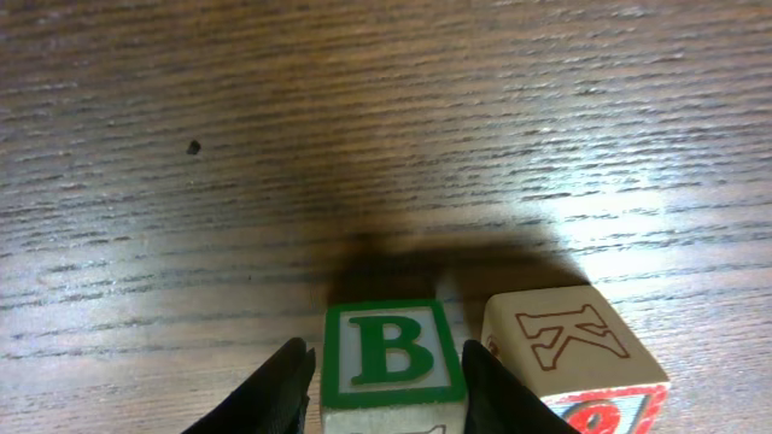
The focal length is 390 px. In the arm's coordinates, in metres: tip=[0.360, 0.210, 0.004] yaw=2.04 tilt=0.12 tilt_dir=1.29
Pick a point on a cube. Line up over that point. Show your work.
Cube: pixel (392, 375)
Where the gripper would land: (378, 323)
Gap right in the picture ~ 0.001 m
Gap up in the picture ~ 0.009 m, ignoring height (the point only appears below the landing spot because of the viewpoint)
Picture right, in the arm's axes = (cos(yaw), sin(yaw)) = (cos(2.04), sin(2.04)) = (-0.452, 0.892)
Picture up, in the arm's axes = (-sin(yaw), cos(yaw)) = (-0.892, -0.452)
Move = gap right * picture right + gap up * picture up = 0.001 * (-0.452, 0.892) + 0.009 * (-0.892, -0.452) = (-0.008, -0.003) m
Goal = tip + move = (0.360, 0.210) + (-0.008, -0.003) = (0.352, 0.207) m
Length of the move = sqrt((-0.008)**2 + (-0.003)**2) = 0.009 m
Already lined up (within 0.02 m)? 0.009 < 0.02, so yes
